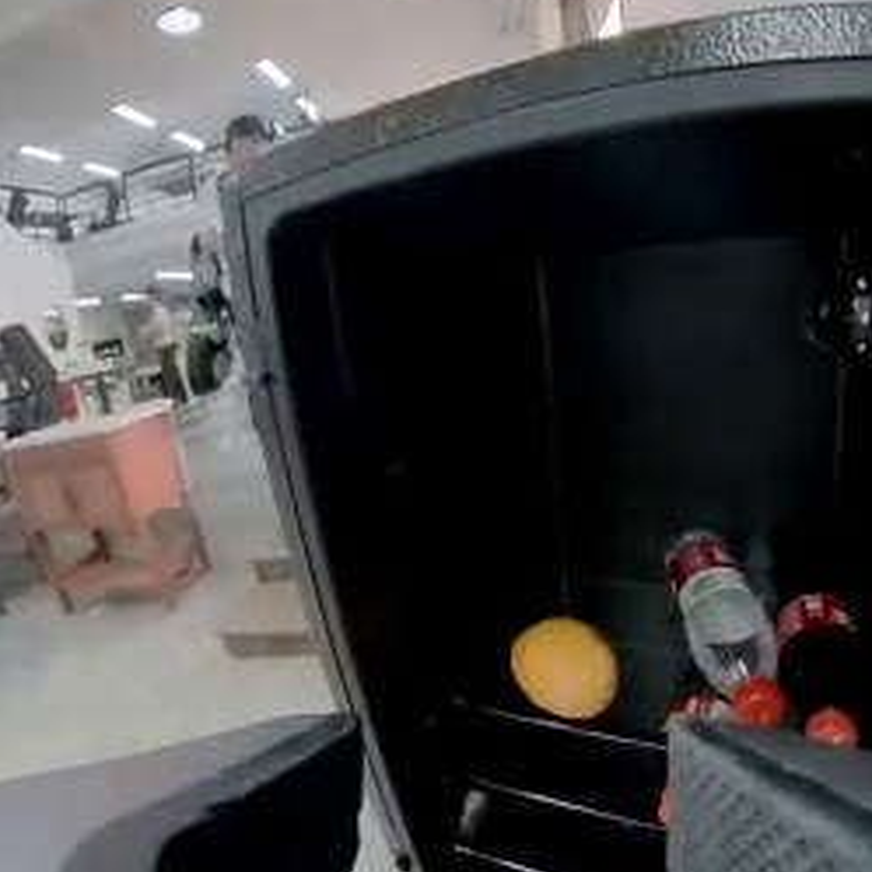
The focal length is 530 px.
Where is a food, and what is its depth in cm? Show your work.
Position in the image: (562, 660)
Opposite edges: (527, 628), (603, 705)
Apparent size = √((603 − 527)² + (705 − 628)²) = 108 px
Physical size ≈ 7.8 cm
Distance = focal length × physical size / apparent size = 530 × 7.8 / 108 = 38.3 cm
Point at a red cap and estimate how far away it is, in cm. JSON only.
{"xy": [758, 705], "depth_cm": 31.3}
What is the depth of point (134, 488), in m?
1.914
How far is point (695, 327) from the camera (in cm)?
46.9
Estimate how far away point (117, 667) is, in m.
1.757
